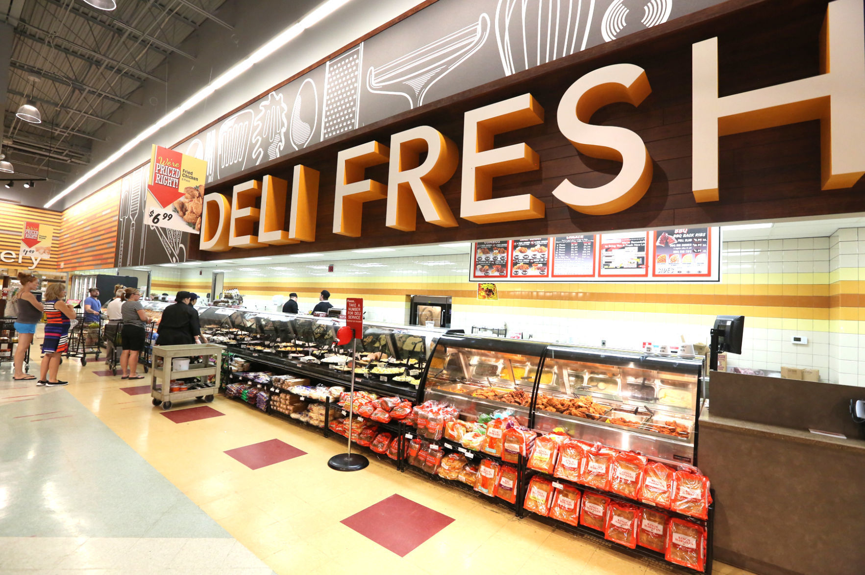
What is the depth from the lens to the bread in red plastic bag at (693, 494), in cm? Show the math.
Edge pixels: (697, 473), (687, 515)
True span parallel to the image plane ≈ 27.6 cm
Span in the image = √((697 − 687)² + (515 − 473)²) = 43 px
Focal length ≈ 370 px
Depth = focal length × true span / span in the image = 370 × 27.6 / 43 = 237.5 cm
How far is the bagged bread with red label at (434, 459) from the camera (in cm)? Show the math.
Edge pixels: (437, 445), (428, 472)
True span parallel to the image plane ≈ 27.3 cm
Span in the image = √((437 − 428)² + (472 − 445)²) = 28 px
Depth = focal length × true span / span in the image = 370 × 27.3 / 28 = 360.8 cm
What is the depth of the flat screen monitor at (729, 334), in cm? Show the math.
Edge pixels: (729, 315), (729, 352)
True span parallel to the image plane ≈ 35.4 cm
Span in the image = 352 − 315 = 37 px
Depth = focal length × true span / span in the image = 370 × 35.4 / 37 = 354.0 cm
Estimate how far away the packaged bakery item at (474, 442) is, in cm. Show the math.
Edge pixels: (462, 436), (483, 443)
True span parallel to the image plane ≈ 18.9 cm
Span in the image = √((483 − 462)² + (443 − 436)²) = 22 px
Depth = focal length × true span / span in the image = 370 × 18.9 / 22 = 317.9 cm
